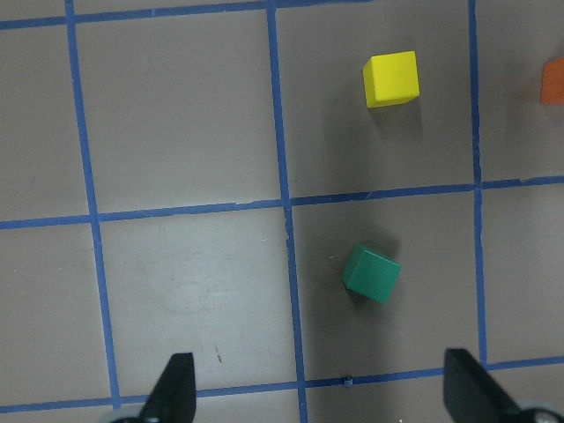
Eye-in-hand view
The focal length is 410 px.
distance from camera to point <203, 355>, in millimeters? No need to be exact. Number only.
525
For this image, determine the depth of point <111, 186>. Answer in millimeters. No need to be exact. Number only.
503
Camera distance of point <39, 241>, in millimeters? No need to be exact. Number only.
506
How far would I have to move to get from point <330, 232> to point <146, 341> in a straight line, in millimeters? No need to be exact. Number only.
272
